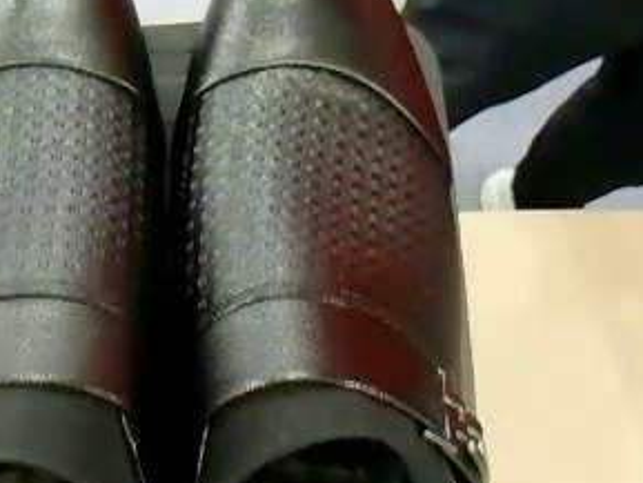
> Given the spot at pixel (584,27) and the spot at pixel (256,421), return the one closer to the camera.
The spot at pixel (256,421)
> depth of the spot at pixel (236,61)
20.5 cm
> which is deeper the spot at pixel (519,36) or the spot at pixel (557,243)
The spot at pixel (519,36)
